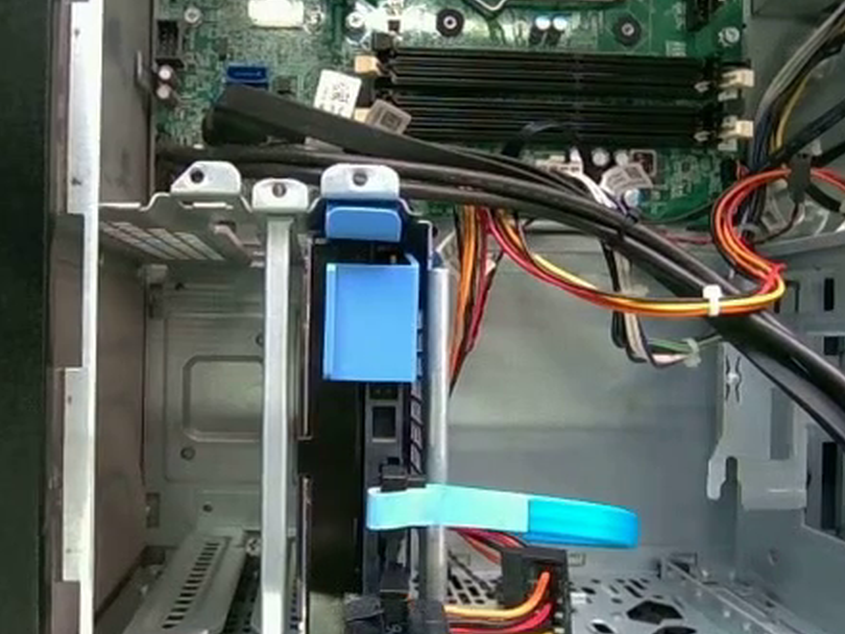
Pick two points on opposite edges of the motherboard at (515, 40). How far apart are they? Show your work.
True span: about 24.4 cm
Endpoints: (158, 40), (744, 40)
Apparent span = 744 - 158 = 586 px
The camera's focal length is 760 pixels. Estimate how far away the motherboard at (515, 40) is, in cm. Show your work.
Depth = focal length * true span / apparent span = 760 * 24.4 / 586 = 31.6 cm
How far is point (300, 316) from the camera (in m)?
0.18
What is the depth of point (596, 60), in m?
0.31
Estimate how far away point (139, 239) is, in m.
0.23
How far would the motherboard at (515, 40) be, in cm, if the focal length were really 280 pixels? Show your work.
Depth = focal length * true span / apparent span = 280 * 24.4 / 586 = 11.7 cm
